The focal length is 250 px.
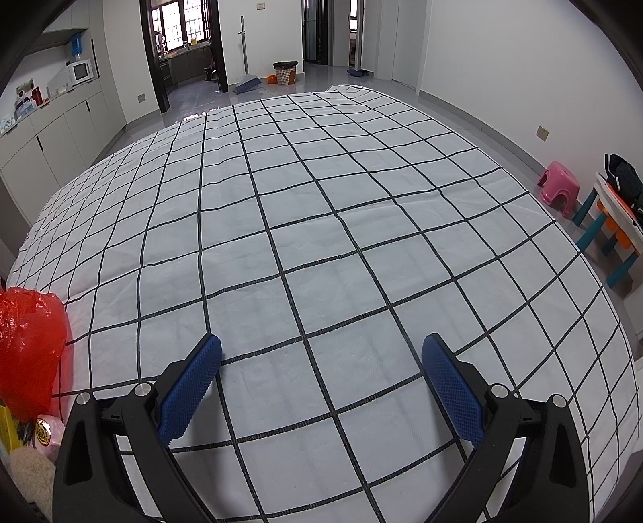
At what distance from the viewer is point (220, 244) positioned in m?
0.15

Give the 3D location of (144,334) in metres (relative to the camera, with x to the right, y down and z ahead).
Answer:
(-0.104, 0.035, 0.114)

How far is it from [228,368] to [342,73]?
379.2 centimetres

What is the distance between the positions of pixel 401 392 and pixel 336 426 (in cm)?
3.4

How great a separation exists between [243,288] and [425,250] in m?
0.11

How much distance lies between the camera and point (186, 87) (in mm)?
2778

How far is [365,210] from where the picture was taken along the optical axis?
0.560ft

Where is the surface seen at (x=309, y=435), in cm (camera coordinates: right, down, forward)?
(-0.6, 7.0, 9.1)

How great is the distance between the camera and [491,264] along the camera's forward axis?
0.14m

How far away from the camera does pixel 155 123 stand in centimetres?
170.6

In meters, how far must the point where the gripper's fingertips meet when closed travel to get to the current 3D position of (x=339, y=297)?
0.03

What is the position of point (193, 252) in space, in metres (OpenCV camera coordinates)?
(-0.085, -0.015, 0.148)

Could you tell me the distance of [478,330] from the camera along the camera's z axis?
118mm

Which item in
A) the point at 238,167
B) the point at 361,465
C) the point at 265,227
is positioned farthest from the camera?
the point at 238,167

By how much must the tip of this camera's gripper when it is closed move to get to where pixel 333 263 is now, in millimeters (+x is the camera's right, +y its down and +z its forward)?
(5, -43, 14)

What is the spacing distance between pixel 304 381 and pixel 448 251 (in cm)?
12.1

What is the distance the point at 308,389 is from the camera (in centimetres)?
10.3

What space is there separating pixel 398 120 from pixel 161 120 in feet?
8.65

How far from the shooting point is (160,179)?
0.21 meters

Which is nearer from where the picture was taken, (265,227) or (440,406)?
(440,406)

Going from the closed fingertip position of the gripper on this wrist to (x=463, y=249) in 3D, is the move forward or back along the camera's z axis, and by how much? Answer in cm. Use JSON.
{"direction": "forward", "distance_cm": 2.2}

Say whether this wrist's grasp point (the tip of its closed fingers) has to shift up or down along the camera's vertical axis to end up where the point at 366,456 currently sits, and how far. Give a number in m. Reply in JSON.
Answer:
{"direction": "down", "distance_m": 0.042}

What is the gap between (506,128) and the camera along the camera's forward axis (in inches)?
48.77

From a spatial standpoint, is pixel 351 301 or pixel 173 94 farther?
pixel 173 94

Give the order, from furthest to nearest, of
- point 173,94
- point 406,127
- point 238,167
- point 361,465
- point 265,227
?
point 173,94
point 406,127
point 238,167
point 265,227
point 361,465

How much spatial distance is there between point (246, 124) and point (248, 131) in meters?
0.03
